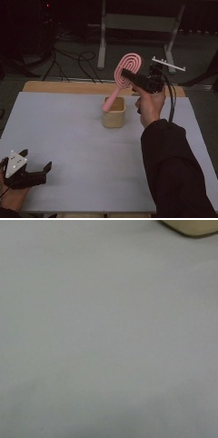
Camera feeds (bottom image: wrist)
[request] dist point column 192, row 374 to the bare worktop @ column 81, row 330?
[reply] Best guess: 85 millimetres.
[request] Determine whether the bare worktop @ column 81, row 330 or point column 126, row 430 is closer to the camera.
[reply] Closer: point column 126, row 430
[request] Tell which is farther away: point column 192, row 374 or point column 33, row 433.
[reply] Point column 192, row 374, I'd say.
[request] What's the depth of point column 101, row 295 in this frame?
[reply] 236 millimetres or so.
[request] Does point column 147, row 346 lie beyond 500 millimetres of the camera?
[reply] no
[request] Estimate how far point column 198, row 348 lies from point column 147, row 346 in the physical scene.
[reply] Roughly 37 millimetres in a straight line.
